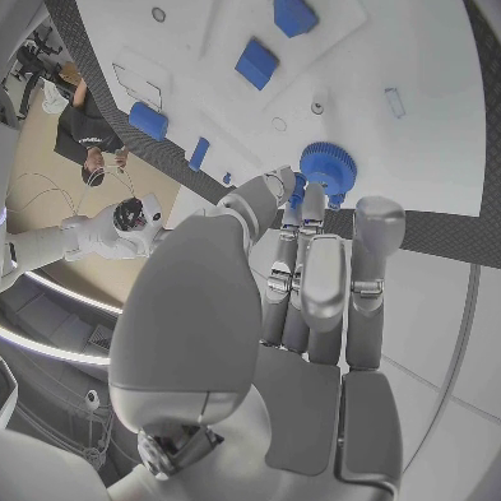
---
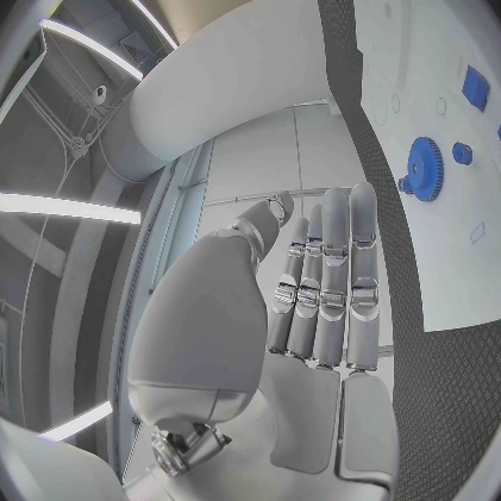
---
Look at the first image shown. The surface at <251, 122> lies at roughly 16.2 cm from the camera.
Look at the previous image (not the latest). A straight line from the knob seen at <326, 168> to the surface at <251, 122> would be 8.6 cm long.
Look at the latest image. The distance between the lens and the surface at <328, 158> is 111.7 cm.
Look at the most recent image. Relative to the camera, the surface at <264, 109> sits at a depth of 118.7 cm.
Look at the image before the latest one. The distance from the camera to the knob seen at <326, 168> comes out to 14.8 cm.
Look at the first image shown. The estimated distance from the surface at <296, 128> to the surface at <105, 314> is 339.7 cm.
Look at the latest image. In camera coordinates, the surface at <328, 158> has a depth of 112.0 cm.
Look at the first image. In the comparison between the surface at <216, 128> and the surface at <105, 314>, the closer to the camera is the surface at <216, 128>.
